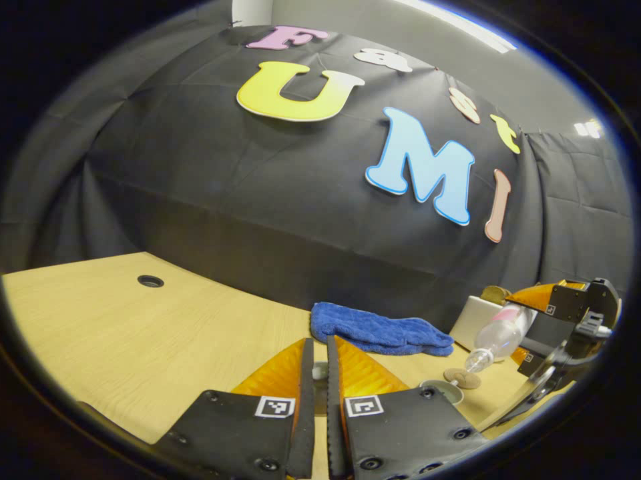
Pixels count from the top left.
Q1. Ranking pixel <222, 177> and pixel <282, 341> by distance from the camera, which comes out farther?
A: pixel <282, 341>
B: pixel <222, 177>
A1. B: pixel <222, 177>

Q2. Let me know the depth of pixel <184, 216>.
A: 0.10 meters
B: 0.05 meters
C: 0.45 meters
D: 0.21 meters
A2. C: 0.45 meters

Q3. What's the 3D distance pixel <207, 316> to pixel <222, 177>?
A: 0.35 meters
B: 0.15 meters
C: 0.54 meters
D: 0.23 meters
A3. A: 0.35 meters

Q4. Which one is more distant from the lens: pixel <207, 316> or pixel <237, 289>?
A: pixel <237, 289>
B: pixel <207, 316>
A4. A: pixel <237, 289>

Q5. Give me the range from the camera to pixel <459, 361>.
A: 0.24 meters
B: 0.35 meters
A5. B: 0.35 meters

Q6. For this image, determine the depth of pixel <165, 307>.
A: 0.27 meters
B: 0.44 meters
A6. A: 0.27 meters

Q7. If you measured straight from pixel <165, 307> to pixel <237, 289> with a ruler, what would you get?
A: 0.23 meters
B: 0.16 meters
C: 0.34 meters
D: 0.11 meters
A7. A: 0.23 meters

